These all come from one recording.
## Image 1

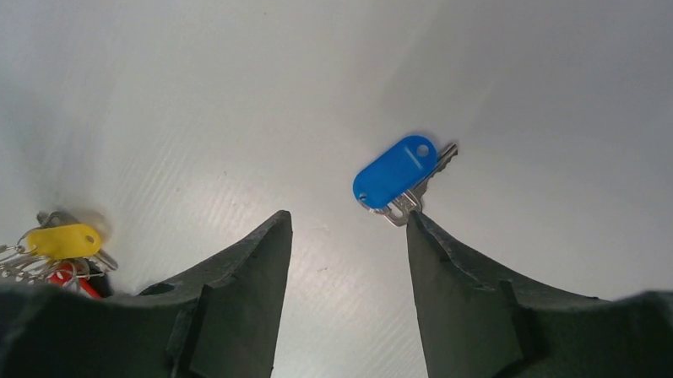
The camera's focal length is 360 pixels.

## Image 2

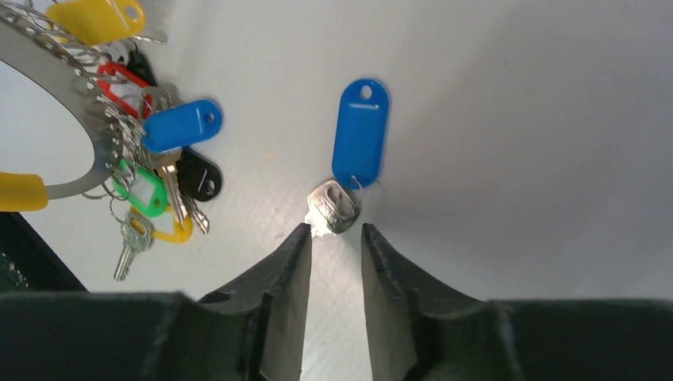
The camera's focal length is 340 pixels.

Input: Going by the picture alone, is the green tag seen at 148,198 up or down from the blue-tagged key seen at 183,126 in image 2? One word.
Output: down
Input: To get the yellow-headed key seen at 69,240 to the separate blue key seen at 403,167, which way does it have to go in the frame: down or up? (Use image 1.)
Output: up
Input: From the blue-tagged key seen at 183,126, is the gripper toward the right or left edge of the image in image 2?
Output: right
